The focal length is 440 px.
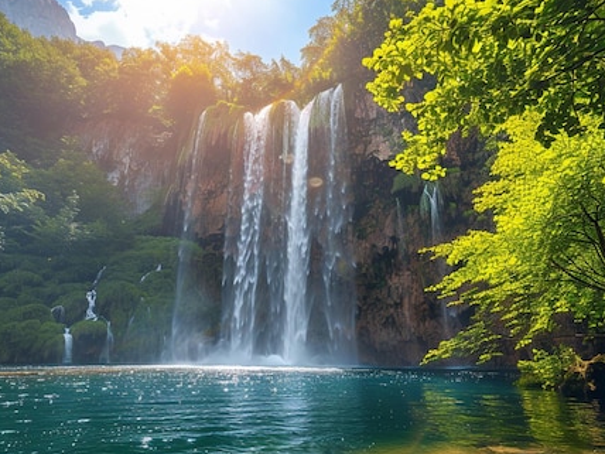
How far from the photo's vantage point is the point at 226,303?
3534 centimetres

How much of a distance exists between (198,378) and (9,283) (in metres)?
23.2

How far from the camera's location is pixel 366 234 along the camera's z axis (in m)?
33.6

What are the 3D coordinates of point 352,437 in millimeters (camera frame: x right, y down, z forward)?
(769, 3275, 6944)

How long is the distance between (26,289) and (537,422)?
34.5 metres

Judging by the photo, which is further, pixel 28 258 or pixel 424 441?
pixel 28 258

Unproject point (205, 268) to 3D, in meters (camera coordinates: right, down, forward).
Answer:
(-8.35, 3.51, 37.59)

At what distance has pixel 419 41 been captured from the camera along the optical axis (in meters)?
4.06

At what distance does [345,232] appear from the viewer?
34140mm

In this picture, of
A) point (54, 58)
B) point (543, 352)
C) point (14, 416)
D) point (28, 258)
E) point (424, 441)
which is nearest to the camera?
point (424, 441)

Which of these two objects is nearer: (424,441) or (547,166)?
(424,441)

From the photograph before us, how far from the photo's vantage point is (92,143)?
47.4m

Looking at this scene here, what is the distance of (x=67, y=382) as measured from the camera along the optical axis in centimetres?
1435

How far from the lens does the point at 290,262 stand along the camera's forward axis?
1342 inches

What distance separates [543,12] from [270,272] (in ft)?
106

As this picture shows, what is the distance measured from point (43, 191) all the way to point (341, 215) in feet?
89.4

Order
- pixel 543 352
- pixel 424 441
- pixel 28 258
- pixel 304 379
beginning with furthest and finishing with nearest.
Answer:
pixel 28 258, pixel 304 379, pixel 543 352, pixel 424 441

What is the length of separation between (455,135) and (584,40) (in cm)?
2982

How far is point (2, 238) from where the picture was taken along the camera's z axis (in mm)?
34122

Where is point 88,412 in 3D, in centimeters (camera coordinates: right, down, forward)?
(-441, 380, 887)

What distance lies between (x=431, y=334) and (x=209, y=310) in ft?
54.7

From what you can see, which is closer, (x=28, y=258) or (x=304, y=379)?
(x=304, y=379)

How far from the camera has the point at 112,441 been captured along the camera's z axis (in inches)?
250
